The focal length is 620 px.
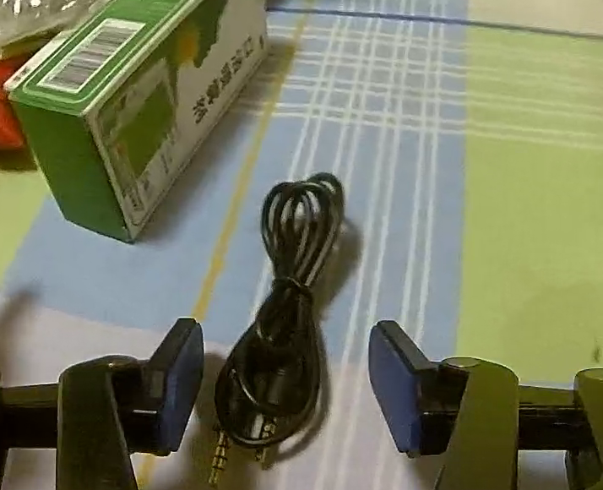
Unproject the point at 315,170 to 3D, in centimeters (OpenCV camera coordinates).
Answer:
(0.5, -2.6, 22.0)

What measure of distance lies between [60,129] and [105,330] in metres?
0.06

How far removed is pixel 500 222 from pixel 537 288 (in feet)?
0.09

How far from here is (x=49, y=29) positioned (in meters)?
0.23

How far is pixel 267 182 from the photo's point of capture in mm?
217

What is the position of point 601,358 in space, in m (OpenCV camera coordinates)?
(0.088, 0.035, 0.170)

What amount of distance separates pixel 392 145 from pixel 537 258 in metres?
0.07

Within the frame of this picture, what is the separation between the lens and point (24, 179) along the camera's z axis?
223 millimetres

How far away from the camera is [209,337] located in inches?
7.16

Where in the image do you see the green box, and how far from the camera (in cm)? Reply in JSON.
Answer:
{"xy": [151, 81], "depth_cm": 18.7}

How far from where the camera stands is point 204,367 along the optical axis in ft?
0.57

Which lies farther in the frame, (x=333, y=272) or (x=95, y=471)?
(x=333, y=272)

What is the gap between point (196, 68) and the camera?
0.686 ft

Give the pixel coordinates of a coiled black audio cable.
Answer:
(286, 326)

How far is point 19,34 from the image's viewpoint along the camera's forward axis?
9.10 inches

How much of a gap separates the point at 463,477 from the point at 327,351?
4.31 inches

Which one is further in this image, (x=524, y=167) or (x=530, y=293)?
(x=524, y=167)

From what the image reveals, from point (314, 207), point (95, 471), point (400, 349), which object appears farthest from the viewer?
point (314, 207)

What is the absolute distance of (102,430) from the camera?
0.08 metres
